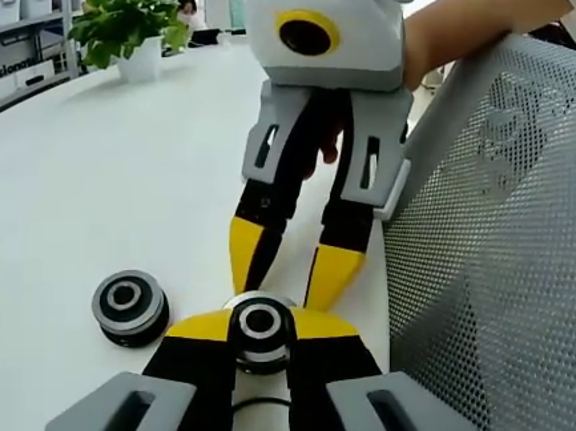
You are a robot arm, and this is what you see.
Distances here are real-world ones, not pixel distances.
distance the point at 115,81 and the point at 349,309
About 93.8 cm.
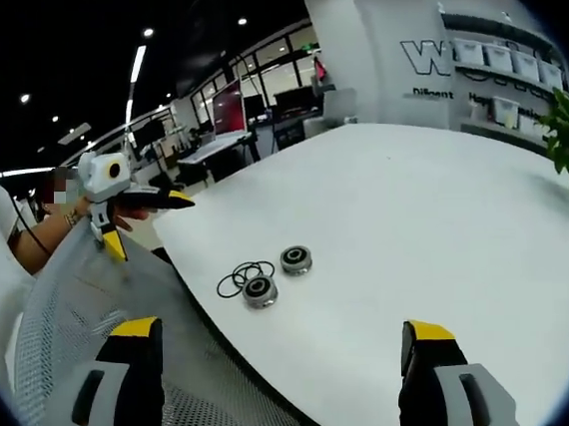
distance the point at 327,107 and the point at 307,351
About 245.6 cm.
